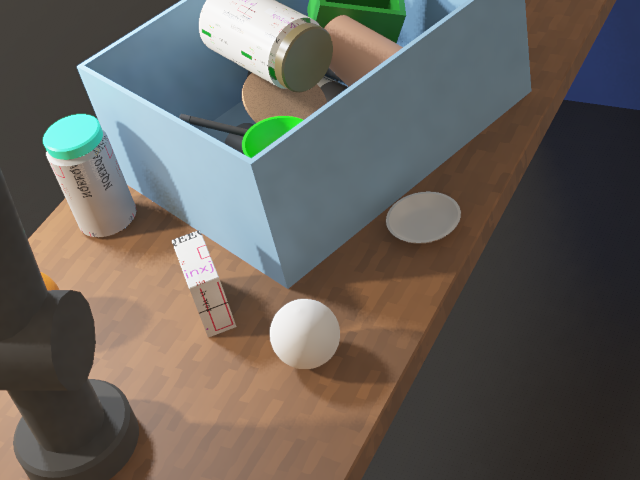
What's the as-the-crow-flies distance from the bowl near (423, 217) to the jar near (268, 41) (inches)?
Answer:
9.8
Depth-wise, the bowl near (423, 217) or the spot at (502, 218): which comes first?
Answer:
bowl near (423, 217)
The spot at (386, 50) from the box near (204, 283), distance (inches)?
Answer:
13.4
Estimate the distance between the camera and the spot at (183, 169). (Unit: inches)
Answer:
45.9
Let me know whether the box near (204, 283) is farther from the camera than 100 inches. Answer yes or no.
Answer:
No
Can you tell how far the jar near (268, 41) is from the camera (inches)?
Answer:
45.7
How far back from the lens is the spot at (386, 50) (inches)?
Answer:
47.6
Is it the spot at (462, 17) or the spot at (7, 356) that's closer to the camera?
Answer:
spot at (7, 356)
